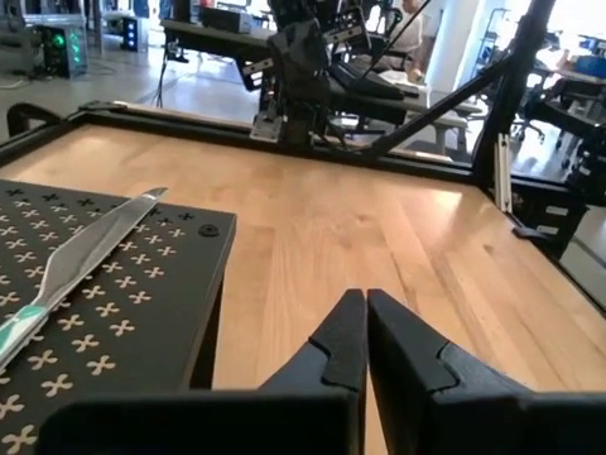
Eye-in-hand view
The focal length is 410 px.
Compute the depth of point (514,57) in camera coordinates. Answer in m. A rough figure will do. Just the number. 0.67
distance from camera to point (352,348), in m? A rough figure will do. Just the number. 0.07
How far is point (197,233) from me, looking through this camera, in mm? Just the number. 191
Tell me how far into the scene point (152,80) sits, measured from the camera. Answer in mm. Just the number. 4801
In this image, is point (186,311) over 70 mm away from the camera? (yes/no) Yes.
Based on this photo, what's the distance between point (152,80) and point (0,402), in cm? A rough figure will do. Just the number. 527
